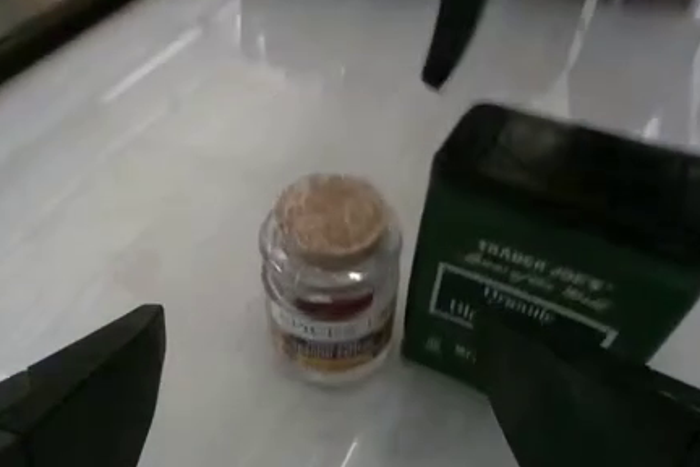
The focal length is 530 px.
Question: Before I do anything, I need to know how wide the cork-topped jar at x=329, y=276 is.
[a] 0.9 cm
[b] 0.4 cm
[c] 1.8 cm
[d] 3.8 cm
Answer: [d]

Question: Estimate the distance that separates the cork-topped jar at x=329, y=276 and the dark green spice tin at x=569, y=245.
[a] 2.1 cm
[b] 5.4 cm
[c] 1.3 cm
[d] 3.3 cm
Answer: [b]

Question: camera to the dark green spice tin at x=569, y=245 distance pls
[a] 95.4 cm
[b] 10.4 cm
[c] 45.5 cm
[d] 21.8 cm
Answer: [b]

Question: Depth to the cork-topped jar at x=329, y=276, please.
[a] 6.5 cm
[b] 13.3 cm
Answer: [b]

